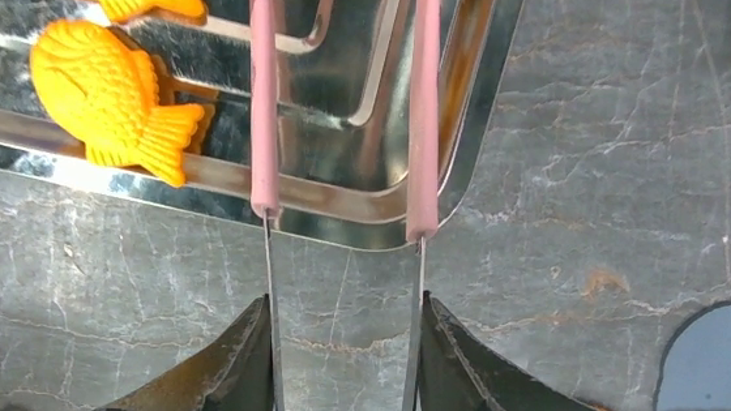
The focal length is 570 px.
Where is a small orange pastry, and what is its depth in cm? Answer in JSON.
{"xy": [94, 77], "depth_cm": 18.0}
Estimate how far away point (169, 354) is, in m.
0.226
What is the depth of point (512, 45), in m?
0.206
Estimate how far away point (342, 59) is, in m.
0.203
